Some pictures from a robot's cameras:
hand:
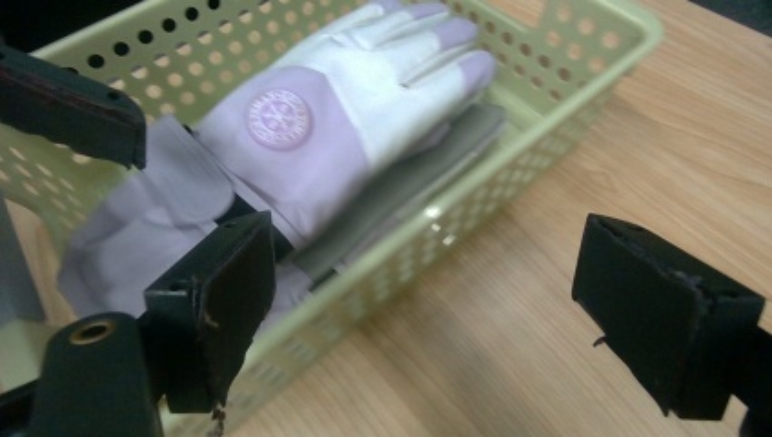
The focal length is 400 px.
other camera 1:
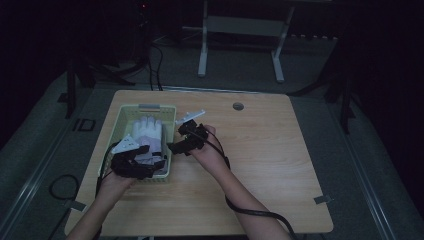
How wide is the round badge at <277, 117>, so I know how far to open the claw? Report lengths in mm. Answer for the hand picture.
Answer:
Around 28 mm
